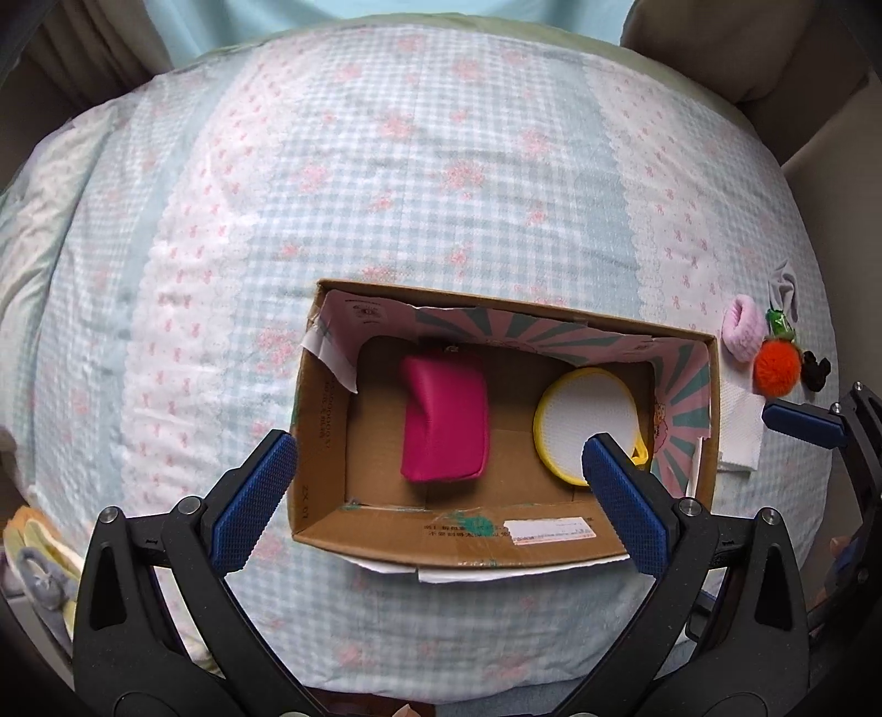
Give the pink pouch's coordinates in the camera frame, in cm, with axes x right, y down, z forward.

(0.3, 5.9, 24.8)

